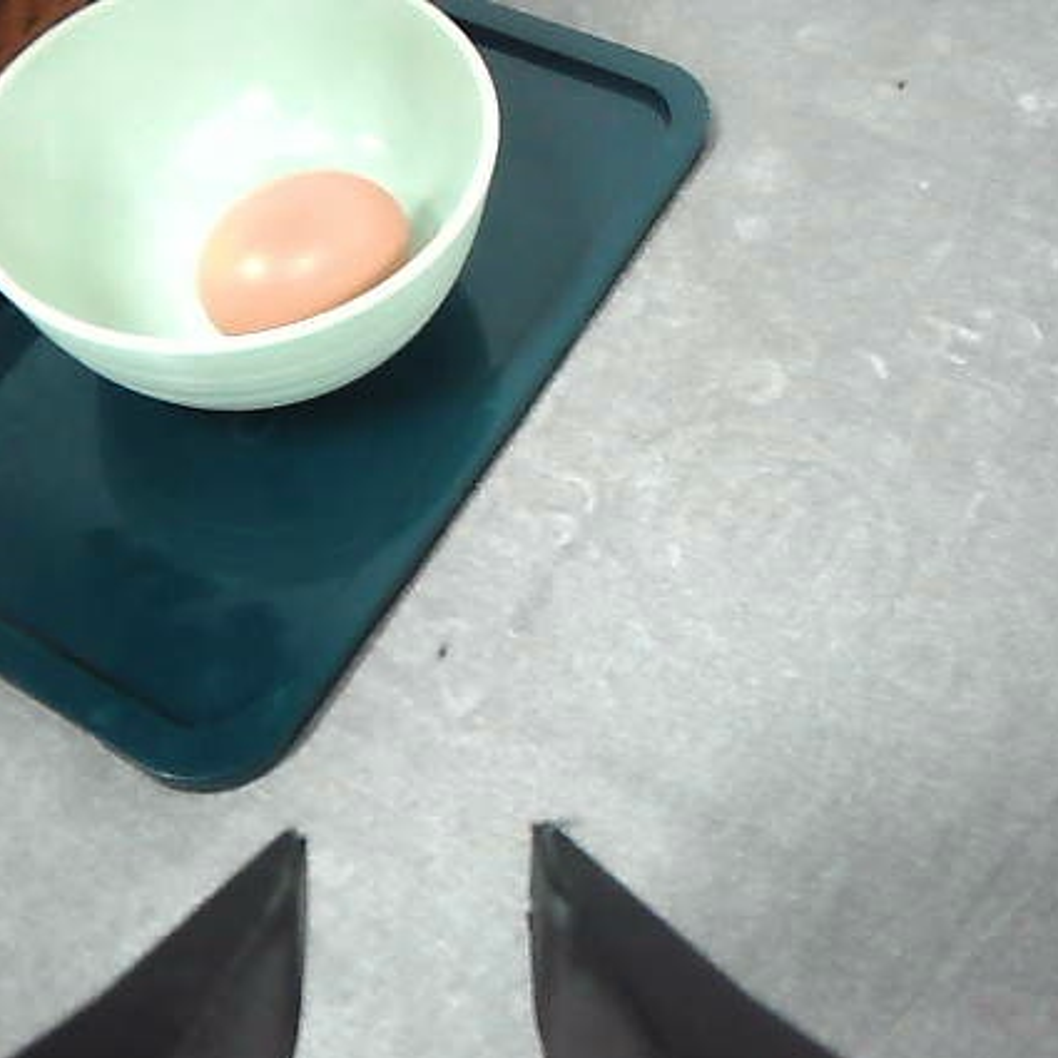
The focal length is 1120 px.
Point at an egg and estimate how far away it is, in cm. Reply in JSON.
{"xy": [307, 242], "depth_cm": 28.1}
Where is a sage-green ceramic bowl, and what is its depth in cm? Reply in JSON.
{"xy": [148, 113], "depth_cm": 31.7}
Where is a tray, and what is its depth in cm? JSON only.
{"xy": [175, 573], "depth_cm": 29.0}
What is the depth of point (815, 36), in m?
0.37
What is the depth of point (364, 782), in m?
0.27
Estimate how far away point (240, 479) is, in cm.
30.2
